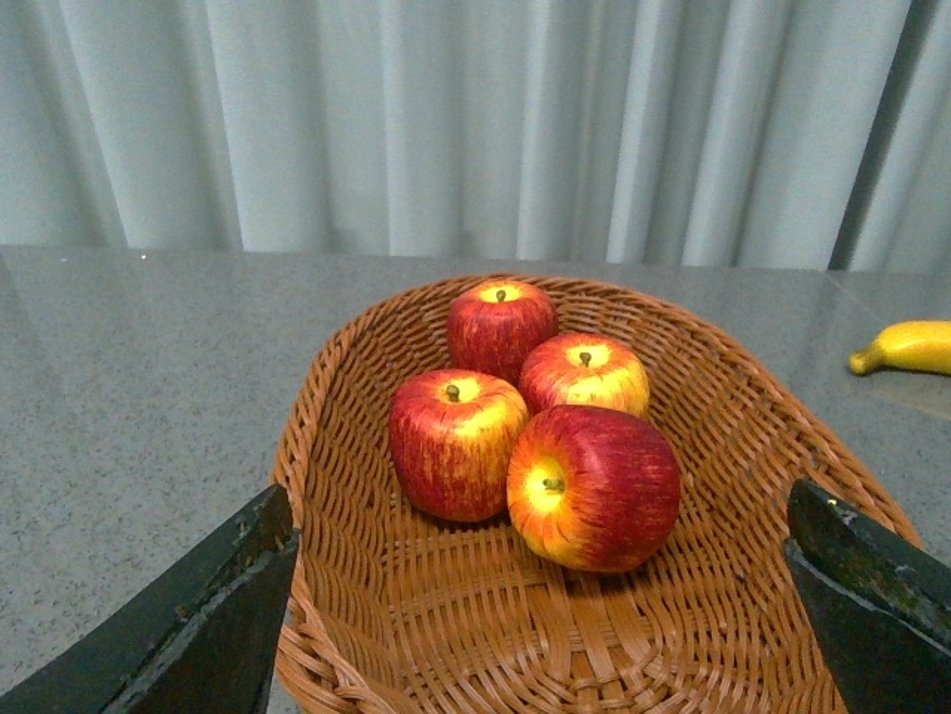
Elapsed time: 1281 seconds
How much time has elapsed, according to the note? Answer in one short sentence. The elapsed time is 1281 seconds.
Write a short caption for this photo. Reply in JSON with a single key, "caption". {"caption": "Four red and yellow apples in a brown wicker basket on a gray table"}
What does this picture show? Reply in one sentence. A brown wicker basket holding four red and yellow apples sits on a speckled gray surface between two dark gripper fingers, with a yellow banana off to the right and a pale curtain behind.
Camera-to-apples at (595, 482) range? ~220 mm.
